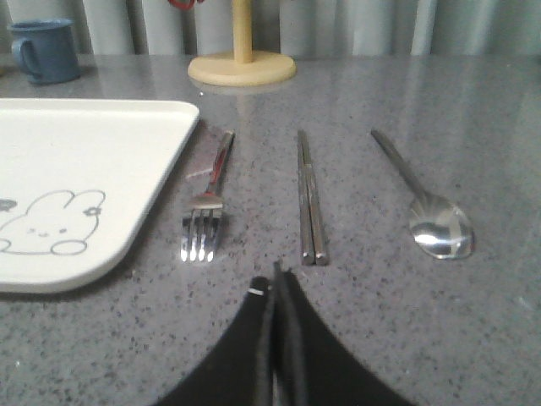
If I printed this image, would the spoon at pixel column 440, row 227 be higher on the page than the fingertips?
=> Yes.
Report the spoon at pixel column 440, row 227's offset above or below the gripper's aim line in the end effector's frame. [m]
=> Down 0.040 m.
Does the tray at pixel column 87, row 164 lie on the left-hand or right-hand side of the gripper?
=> Left.
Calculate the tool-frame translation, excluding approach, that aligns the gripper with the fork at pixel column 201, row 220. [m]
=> Left 0.044 m, down 0.034 m.
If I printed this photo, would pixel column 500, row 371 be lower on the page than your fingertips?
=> Yes.
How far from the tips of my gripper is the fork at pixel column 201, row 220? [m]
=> 0.145 m.
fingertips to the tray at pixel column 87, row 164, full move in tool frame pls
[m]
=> Left 0.150 m, down 0.025 m, forward 0.224 m.
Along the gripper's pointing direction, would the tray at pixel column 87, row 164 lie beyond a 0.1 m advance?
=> Yes.
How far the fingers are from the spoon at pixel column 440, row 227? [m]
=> 0.175 m.
